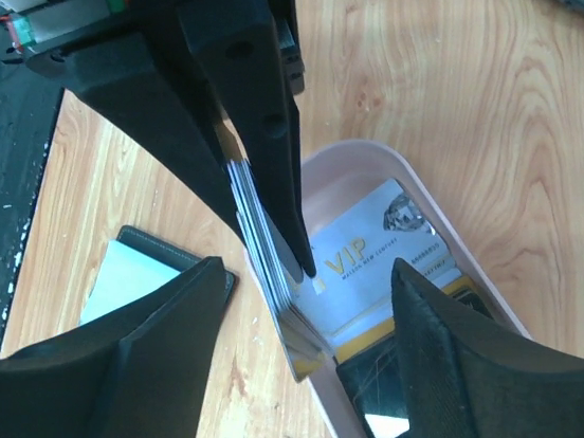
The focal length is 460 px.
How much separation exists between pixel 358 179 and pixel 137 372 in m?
0.209

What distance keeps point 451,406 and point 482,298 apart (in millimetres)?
171

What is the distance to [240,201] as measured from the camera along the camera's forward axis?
15.8cm

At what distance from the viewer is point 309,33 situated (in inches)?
12.85

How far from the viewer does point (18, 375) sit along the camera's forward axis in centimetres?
5.3

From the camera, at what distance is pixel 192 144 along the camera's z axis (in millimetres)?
141

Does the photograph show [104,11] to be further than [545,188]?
No

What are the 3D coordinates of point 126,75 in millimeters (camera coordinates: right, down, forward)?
(-40, -35, 111)

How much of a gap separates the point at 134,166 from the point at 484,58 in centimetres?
26.0

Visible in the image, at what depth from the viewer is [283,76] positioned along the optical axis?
12.7 cm

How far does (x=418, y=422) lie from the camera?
0.104 metres

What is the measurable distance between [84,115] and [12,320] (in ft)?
0.562

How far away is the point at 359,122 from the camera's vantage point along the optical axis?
294 millimetres

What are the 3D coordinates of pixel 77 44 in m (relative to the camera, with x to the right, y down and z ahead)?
(-0.051, -0.042, 0.111)

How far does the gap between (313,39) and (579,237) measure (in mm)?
216

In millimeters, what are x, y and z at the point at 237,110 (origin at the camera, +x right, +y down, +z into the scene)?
(-16, -31, 133)

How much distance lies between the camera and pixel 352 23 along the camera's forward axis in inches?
12.39

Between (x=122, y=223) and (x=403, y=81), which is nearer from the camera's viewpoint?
(x=403, y=81)

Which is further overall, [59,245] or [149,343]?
[59,245]

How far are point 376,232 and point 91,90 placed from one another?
0.183m

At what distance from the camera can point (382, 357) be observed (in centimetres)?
23.8

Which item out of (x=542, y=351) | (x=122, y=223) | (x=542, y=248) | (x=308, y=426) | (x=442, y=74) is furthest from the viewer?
(x=122, y=223)

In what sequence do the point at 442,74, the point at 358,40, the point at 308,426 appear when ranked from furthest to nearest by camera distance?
1. the point at 358,40
2. the point at 442,74
3. the point at 308,426
